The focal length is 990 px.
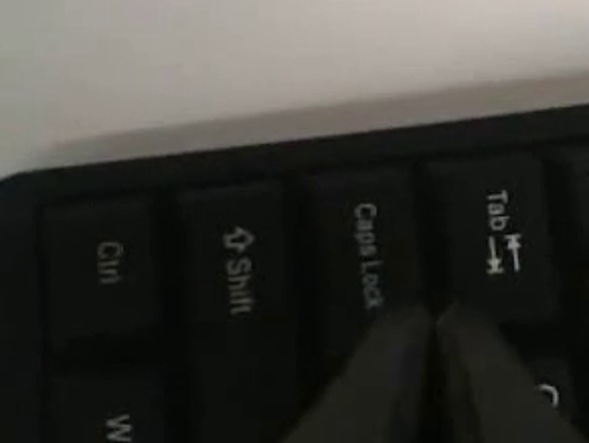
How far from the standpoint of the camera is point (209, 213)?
0.149 meters

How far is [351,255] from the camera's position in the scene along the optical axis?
0.144 meters

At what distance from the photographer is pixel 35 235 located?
0.155 meters

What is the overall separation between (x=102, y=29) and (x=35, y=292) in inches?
1.85

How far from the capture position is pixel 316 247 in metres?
0.146

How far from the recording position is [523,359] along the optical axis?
13.9 centimetres

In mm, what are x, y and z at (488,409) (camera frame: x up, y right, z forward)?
(-17, 17, 88)

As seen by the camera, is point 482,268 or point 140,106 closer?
point 482,268

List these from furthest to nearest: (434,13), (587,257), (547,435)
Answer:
(434,13) → (587,257) → (547,435)

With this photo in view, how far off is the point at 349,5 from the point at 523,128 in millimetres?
41

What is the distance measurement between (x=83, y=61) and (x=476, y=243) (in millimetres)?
74

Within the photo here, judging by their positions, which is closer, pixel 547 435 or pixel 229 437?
pixel 547 435

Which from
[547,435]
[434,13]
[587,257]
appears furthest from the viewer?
[434,13]

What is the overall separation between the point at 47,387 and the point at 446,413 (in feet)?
0.242

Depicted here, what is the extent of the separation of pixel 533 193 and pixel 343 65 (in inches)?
1.69

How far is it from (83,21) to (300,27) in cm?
3.6

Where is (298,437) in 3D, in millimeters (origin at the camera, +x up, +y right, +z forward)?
(-18, 0, 86)

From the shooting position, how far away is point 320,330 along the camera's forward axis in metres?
0.143

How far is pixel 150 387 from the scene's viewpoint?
0.146m

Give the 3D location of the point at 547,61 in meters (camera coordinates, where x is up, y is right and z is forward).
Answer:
(0.027, 0.043, 0.164)

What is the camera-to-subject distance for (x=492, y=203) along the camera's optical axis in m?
0.143

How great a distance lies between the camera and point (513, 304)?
0.140 meters

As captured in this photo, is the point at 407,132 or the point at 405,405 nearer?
the point at 405,405
